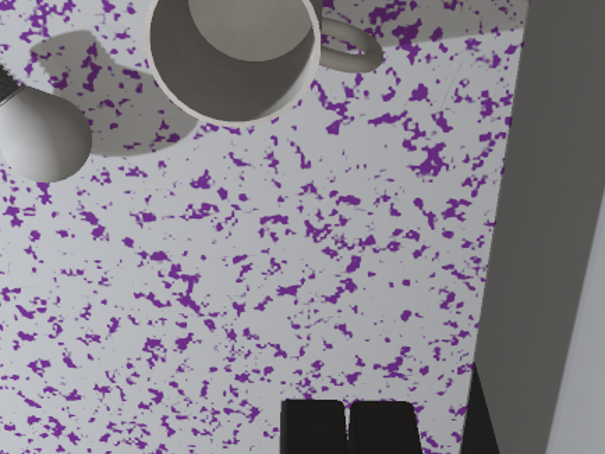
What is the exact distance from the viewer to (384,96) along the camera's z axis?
485mm

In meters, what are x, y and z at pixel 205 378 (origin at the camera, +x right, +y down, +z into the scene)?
(-0.078, 0.121, 0.604)

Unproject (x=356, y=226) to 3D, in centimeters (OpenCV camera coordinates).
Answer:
(3.8, -0.1, 53.2)

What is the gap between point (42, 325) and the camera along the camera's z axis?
584mm

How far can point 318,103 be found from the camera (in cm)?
48.9

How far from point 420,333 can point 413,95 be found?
19.3cm

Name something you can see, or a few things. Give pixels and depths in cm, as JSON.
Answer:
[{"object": "bulb", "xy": [34, 126], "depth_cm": 44.9}, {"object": "mug", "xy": [246, 28], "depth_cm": 46.2}]

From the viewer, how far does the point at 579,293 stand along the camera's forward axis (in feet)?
2.038

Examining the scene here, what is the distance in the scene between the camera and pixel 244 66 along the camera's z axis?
1.514 feet

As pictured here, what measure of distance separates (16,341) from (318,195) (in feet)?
0.893

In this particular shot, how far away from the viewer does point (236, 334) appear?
1.911 feet

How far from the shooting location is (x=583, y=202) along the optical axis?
0.615 metres

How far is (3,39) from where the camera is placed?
1.556 ft

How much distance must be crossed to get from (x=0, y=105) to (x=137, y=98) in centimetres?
8.5
